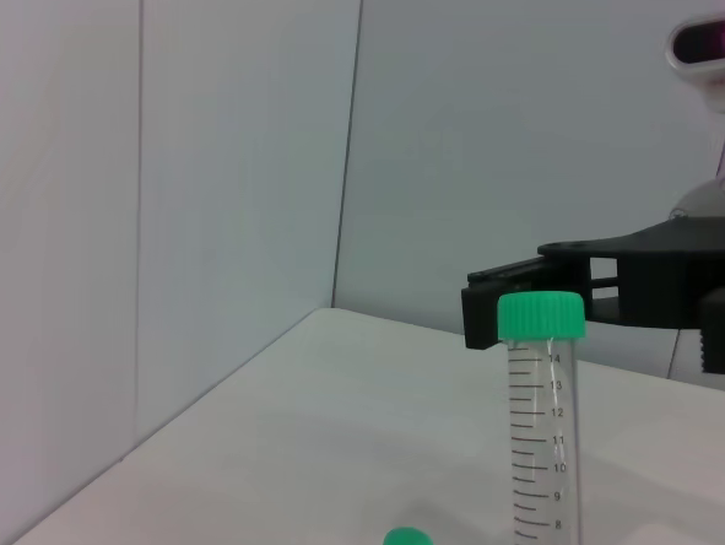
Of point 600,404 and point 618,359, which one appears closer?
point 600,404

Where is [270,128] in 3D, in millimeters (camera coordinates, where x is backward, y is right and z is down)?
(-650, -80, -125)

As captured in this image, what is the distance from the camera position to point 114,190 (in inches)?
18.34

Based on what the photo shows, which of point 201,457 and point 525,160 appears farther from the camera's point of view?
point 525,160

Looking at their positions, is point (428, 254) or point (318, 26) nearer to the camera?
point (318, 26)

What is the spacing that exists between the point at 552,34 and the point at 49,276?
0.537 metres

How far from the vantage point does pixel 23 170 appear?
392mm

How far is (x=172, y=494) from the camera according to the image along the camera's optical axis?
498 millimetres

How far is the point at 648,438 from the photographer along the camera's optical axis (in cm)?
64.8

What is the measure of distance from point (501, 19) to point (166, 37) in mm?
393

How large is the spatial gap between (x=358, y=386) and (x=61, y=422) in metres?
0.285

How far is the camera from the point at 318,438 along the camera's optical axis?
58.7cm

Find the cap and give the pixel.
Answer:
(541, 317)

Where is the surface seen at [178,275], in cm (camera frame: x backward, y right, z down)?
(-55.6, -13.6, 0.2)

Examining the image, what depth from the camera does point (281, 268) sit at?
73.5 cm

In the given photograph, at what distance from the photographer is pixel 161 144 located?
501mm

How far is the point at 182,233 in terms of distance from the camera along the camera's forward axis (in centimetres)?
54.9

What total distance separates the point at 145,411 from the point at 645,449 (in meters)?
0.405
